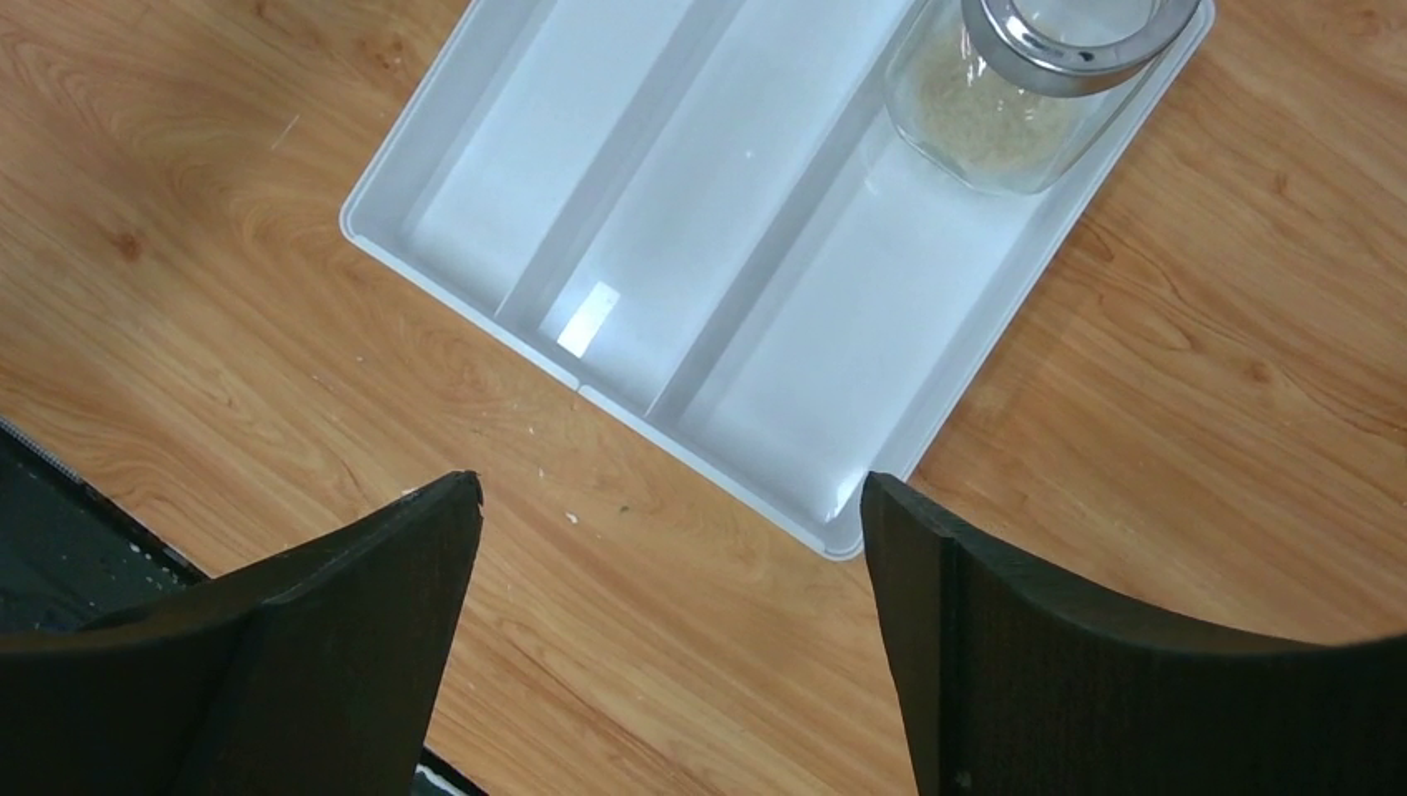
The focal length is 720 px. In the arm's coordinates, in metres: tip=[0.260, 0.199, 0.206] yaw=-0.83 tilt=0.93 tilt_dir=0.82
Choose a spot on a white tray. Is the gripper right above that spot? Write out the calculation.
White tray: at (647, 189)
Where the gripper would land: (721, 460)
Error right in the image ≈ -0.036 m
Error up in the image ≈ 0.127 m
Image right, in the arm's axes = (cos(yaw), sin(yaw)) = (cos(-0.83), sin(-0.83)) = (0.675, -0.738)
Image up, in the arm's axes = (-sin(yaw), cos(yaw)) = (0.738, 0.675)
Move = error right × image right + error up × image up = -0.036 × (0.675, -0.738) + 0.127 × (0.738, 0.675) = (0.069, 0.112) m
New position = tip + move = (0.260, 0.199) + (0.069, 0.112) = (0.329, 0.311) m
Length of the move = √(0.069² + 0.112²) = 0.132 m
Lined up (within 0.02 m)? 0.132 ≥ 0.02, so no
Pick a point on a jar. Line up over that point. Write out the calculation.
Jar: at (1012, 75)
Where the gripper would land: (721, 460)
Error right in the image ≈ 0.098 m
Error up in the image ≈ 0.127 m
Image right, in the arm's axes = (cos(yaw), sin(yaw)) = (cos(-0.83), sin(-0.83)) = (0.675, -0.738)
Image up, in the arm's axes = (-sin(yaw), cos(yaw)) = (0.738, 0.675)
Move = error right × image right + error up × image up = 0.098 × (0.675, -0.738) + 0.127 × (0.738, 0.675) = (0.160, 0.013) m
New position = tip + move = (0.260, 0.199) + (0.160, 0.013) = (0.420, 0.212) m
Length of the move = √(0.160² + 0.013²) = 0.161 m
Lined up before moving (within 0.02 m)? 0.161 ≥ 0.02, so no
